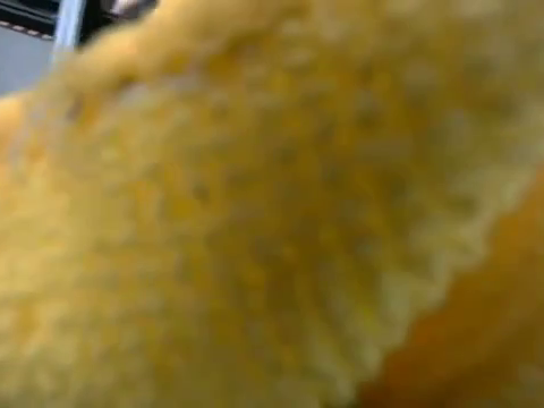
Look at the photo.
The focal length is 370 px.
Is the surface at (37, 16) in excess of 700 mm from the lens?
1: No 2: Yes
1
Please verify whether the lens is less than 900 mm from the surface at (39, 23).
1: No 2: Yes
2
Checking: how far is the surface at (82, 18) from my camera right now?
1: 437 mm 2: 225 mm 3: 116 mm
1
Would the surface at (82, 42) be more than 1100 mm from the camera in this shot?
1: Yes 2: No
2
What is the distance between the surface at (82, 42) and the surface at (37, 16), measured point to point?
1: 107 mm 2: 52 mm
1
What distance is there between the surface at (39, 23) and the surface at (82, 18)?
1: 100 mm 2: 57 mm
1
